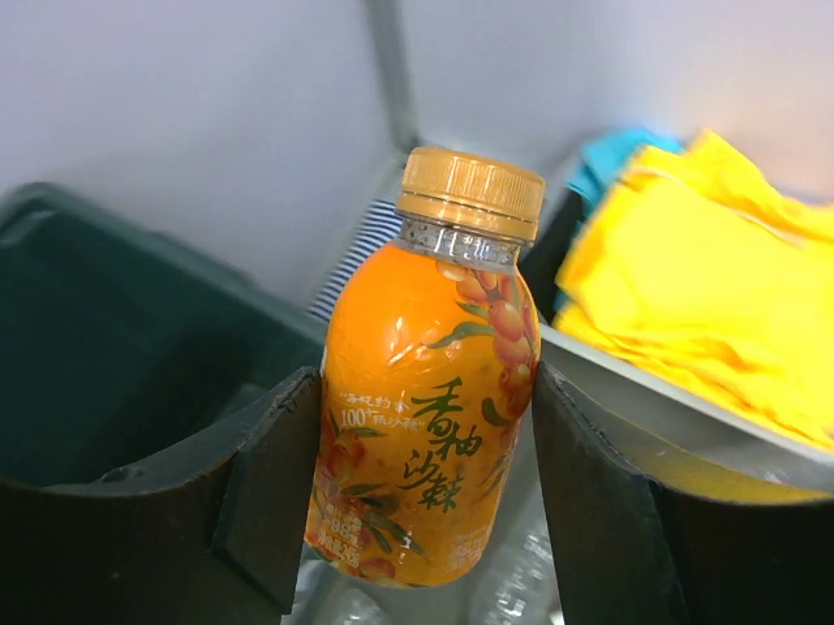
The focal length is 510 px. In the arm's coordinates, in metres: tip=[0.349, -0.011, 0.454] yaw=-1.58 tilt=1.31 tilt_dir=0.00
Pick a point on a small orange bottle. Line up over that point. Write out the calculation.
Small orange bottle: pixel (424, 365)
Spot straight below the gripper: (426, 378)
Error right in the picture ~ 0.001 m
Error up in the picture ~ -0.007 m (measured in the arm's xy plane; from this camera angle, the point appears above the landing spot)
Picture right, in the arm's axes = (cos(yaw), sin(yaw)) = (cos(-1.58), sin(-1.58)) = (-0.009, -1.000)
Picture up, in the arm's axes = (-sin(yaw), cos(yaw)) = (1.000, -0.009)
Move = error right * picture right + error up * picture up = 0.001 * (-0.009, -1.000) + (-0.007) * (1.000, -0.009) = (-0.007, -0.001) m
Target = tip + move = (0.349, -0.011) + (-0.007, -0.001) = (0.342, -0.012) m
Distance to move = sqrt((-0.007)**2 + (-0.001)**2) = 0.007 m
Already lined up (within 0.02 m)? 0.007 < 0.02, so yes
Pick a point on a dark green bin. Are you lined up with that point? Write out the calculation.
Dark green bin: pixel (104, 352)
Spot straight below the gripper: (426, 378)
Error right in the picture ~ -0.283 m
Error up in the picture ~ 0.104 m
Picture right, in the arm's axes = (cos(yaw), sin(yaw)) = (cos(-1.58), sin(-1.58)) = (-0.009, -1.000)
Picture up, in the arm's axes = (-sin(yaw), cos(yaw)) = (1.000, -0.009)
Move = error right * picture right + error up * picture up = -0.283 * (-0.009, -1.000) + 0.104 * (1.000, -0.009) = (0.107, 0.282) m
Target = tip + move = (0.349, -0.011) + (0.107, 0.282) = (0.456, 0.271) m
Distance to move = sqrt(0.107**2 + 0.282**2) = 0.302 m
Lined up (within 0.02 m)? 0.302 >= 0.02, so no
